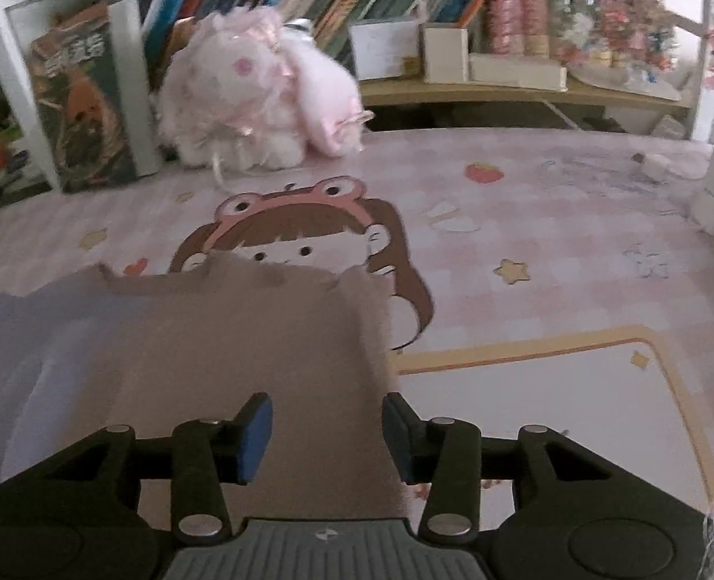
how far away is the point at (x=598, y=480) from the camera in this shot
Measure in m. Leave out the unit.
0.066
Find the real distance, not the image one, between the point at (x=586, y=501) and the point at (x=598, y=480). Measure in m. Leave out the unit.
0.013
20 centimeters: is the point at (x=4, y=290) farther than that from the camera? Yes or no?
Yes
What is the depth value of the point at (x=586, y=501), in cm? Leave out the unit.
5.7
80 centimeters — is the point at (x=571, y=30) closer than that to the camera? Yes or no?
Yes
